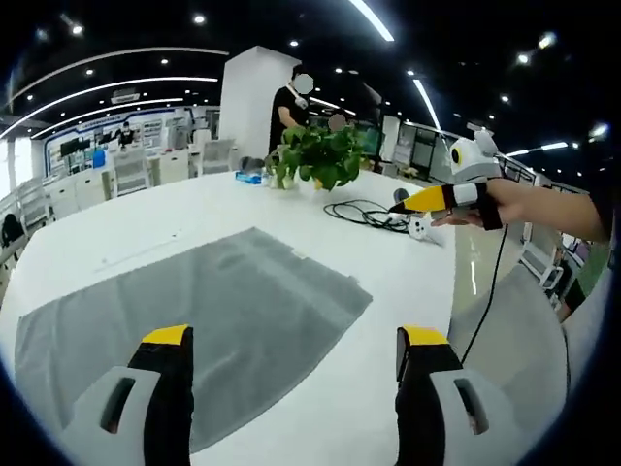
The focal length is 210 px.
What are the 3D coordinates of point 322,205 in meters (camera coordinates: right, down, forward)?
(0.072, -0.111, 0.740)

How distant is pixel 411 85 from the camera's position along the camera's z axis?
3.121m

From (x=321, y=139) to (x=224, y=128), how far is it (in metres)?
3.418

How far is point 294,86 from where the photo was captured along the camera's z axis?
4.498 ft

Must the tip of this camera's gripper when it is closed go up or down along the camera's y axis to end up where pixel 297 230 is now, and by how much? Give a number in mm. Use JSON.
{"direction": "up", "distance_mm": 65}

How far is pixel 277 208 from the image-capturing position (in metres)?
0.663

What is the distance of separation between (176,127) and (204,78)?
7.749 ft

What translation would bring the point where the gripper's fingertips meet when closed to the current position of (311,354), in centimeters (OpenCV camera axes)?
(1.4, 10.1, 10.7)

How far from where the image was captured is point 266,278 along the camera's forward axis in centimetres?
35.7

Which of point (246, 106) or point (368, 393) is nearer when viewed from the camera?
point (368, 393)

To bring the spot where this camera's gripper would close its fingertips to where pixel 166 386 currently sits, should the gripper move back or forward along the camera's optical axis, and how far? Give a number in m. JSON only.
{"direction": "back", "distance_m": 0.079}

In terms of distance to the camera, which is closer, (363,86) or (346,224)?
(346,224)

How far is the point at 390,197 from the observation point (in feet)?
3.257

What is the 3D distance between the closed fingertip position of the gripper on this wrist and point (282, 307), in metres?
0.189

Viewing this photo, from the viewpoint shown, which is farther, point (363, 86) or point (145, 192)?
point (363, 86)

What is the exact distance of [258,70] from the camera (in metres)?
2.498

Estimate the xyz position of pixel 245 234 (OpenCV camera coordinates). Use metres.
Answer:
(-0.138, -0.004, 0.487)

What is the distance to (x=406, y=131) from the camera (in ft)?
16.891

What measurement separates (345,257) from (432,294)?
0.690ft

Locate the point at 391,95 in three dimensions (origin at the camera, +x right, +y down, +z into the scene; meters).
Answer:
(2.185, -3.453, 3.845)

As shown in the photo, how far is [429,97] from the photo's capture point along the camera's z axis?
3.305m

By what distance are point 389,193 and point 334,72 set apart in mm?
4072

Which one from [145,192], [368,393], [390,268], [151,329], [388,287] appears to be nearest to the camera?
[368,393]

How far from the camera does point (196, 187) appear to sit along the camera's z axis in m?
0.804

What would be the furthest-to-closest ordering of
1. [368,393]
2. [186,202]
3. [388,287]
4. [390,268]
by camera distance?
[186,202] → [390,268] → [388,287] → [368,393]

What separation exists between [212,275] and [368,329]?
0.278 metres

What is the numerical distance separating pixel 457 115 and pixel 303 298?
19.714 ft
